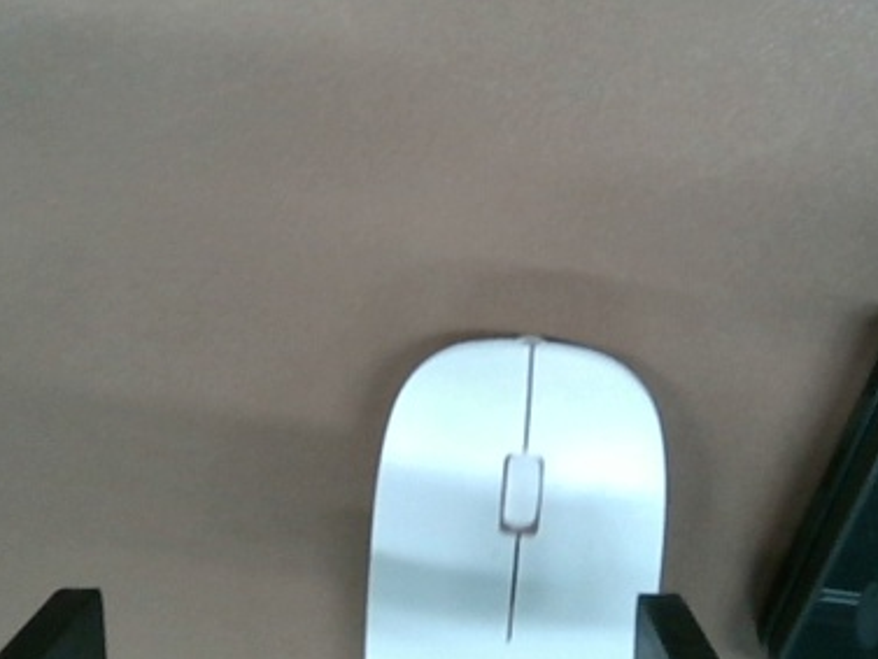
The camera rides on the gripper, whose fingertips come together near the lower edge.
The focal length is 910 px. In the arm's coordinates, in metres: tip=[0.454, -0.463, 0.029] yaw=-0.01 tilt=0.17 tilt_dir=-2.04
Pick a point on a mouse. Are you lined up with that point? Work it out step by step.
Mouse: pixel (520, 499)
Where the gripper would land: (378, 609)
Gap right in the image ≈ 0.028 m
Gap up in the image ≈ 0.024 m
Image right, in the arm's axes = (cos(yaw), sin(yaw)) = (cos(-0.01), sin(-0.01)) = (1.000, -0.010)
Image up, in the arm's axes = (-sin(yaw), cos(yaw)) = (0.010, 1.000)
Move = gap right * image right + gap up * image up = 0.028 * (1.000, -0.010) + 0.024 * (0.010, 1.000) = (0.028, 0.024) m
New position = tip + move = (0.454, -0.463) + (0.028, 0.024) = (0.482, -0.439) m
Distance to move = sqrt(0.028^2 + 0.024^2) = 0.037 m
Lined up (within 0.02 m)? 0.037 >= 0.02, so no
